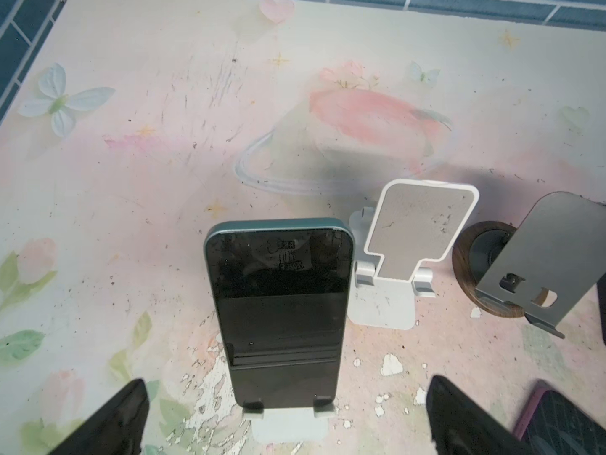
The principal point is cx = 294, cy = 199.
Output the position of the dark phone minus the position of the fingertips, along camera axes x right, y down, z forward, in centimeters.
=> -0.5, -0.4, 5.6
